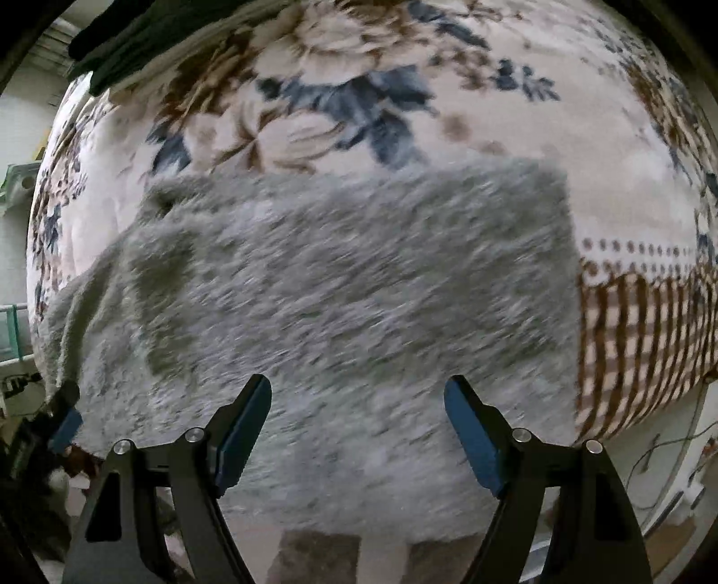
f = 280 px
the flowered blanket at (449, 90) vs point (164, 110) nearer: the flowered blanket at (449, 90)
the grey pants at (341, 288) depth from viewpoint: 20.6 centimeters
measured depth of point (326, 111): 21.2 centimeters
